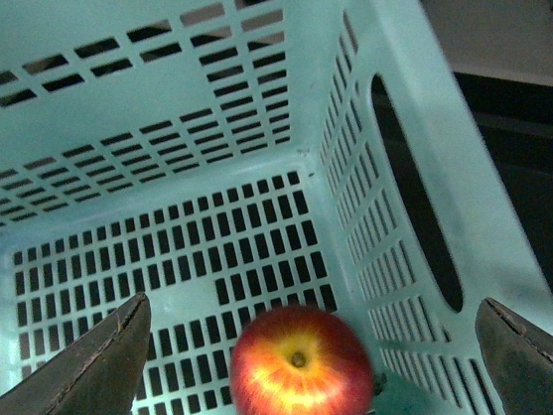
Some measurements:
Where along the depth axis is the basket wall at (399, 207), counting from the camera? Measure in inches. I'd say 7.5 inches.
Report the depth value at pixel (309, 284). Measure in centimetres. Pixel (309, 284) sits about 30.2 centimetres away.
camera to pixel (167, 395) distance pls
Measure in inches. Depth: 11.5 inches.
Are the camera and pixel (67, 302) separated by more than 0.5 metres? Nope
